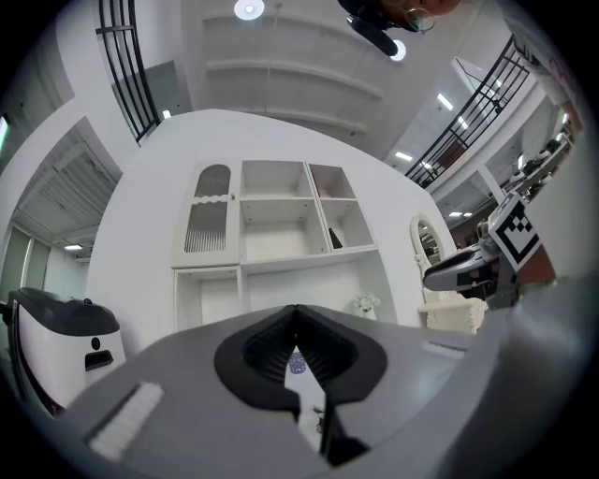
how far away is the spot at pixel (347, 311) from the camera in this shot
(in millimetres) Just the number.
768
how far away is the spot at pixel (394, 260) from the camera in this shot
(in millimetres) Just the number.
995
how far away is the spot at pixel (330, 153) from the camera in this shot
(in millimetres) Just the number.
1426
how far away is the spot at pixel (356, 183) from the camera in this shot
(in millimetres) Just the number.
1280
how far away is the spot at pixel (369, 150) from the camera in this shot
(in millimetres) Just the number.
4566
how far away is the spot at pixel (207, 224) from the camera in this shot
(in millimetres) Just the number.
557
